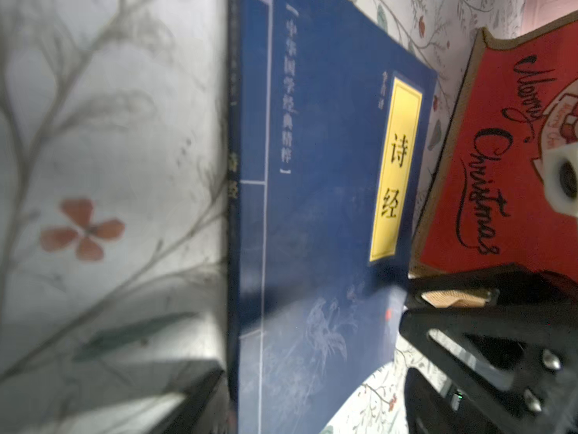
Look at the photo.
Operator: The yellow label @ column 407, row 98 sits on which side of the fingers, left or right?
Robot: right
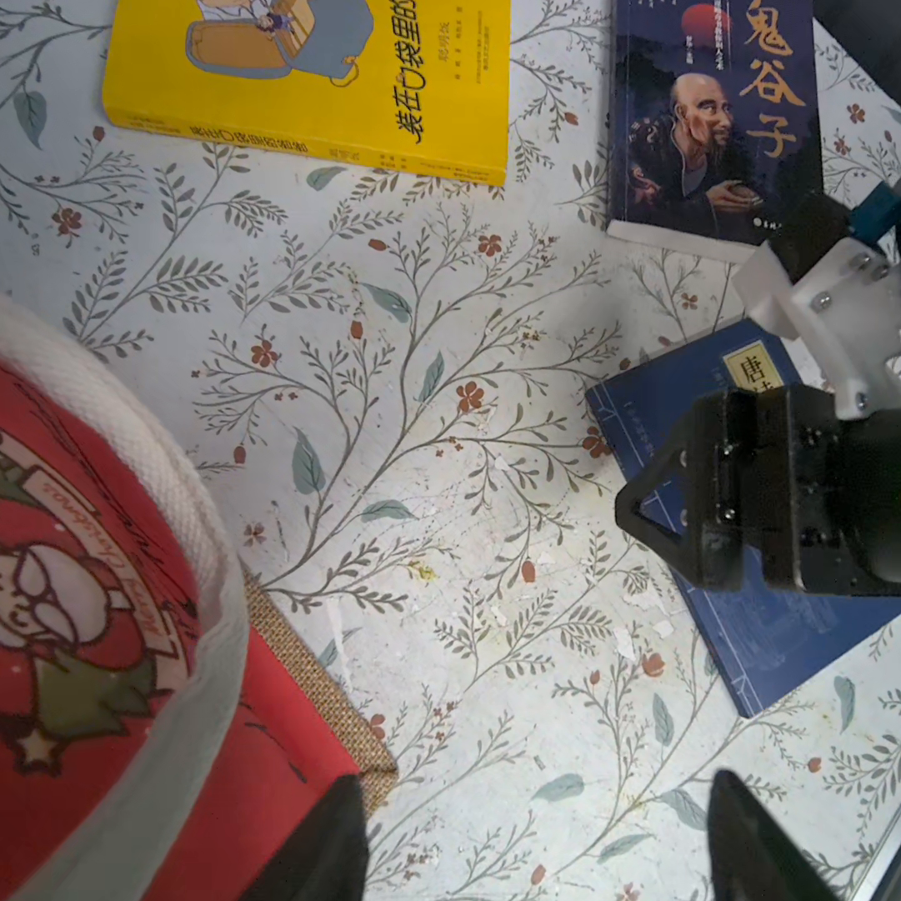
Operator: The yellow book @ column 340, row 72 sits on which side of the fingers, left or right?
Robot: left
